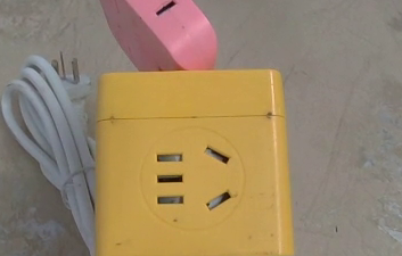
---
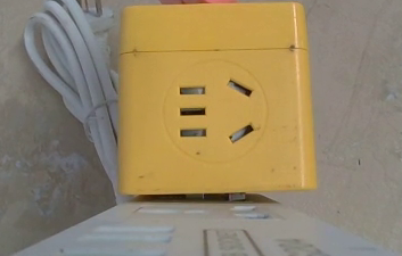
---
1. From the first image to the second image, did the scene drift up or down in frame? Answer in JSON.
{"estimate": "up"}
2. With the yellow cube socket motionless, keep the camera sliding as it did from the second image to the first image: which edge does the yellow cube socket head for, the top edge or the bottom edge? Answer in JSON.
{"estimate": "the bottom edge"}
